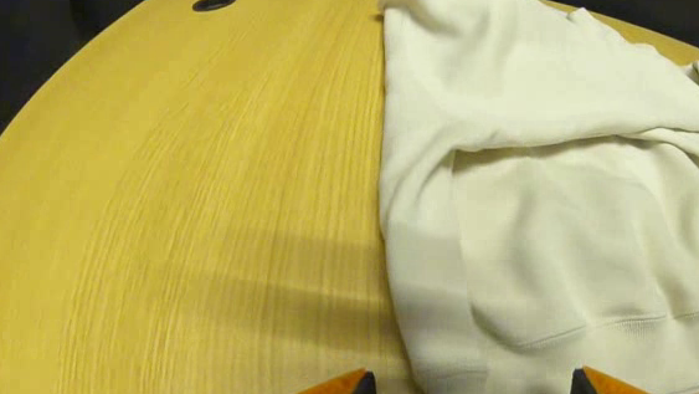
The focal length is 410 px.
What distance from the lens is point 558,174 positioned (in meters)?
0.218

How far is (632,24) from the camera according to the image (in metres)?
0.501

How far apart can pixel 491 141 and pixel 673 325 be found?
0.530 ft

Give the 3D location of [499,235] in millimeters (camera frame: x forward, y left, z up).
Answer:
(185, -74, -22)

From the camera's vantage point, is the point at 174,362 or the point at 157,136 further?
the point at 157,136

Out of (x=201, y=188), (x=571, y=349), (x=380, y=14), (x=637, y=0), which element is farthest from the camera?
(x=637, y=0)

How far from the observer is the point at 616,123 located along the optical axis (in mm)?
239

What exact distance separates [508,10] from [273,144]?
0.811ft

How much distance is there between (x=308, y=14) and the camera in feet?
1.238

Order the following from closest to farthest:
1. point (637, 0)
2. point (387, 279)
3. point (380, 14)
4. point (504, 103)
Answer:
point (387, 279), point (504, 103), point (380, 14), point (637, 0)

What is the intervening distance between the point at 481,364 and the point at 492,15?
1.027ft

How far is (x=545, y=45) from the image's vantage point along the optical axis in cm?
31.1

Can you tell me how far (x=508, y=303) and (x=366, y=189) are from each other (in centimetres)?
10.0

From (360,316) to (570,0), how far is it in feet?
2.105

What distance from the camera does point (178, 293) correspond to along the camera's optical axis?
17.4 centimetres

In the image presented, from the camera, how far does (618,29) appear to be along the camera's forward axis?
0.445 meters

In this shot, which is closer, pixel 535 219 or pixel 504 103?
pixel 535 219

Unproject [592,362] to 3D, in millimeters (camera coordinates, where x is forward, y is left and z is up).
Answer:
(134, -100, -83)

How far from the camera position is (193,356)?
0.506 feet

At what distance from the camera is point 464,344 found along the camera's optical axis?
145mm

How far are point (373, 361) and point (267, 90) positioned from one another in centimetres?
21.5

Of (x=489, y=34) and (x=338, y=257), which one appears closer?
(x=338, y=257)

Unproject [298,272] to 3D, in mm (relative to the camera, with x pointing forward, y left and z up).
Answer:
(182, 25, -39)
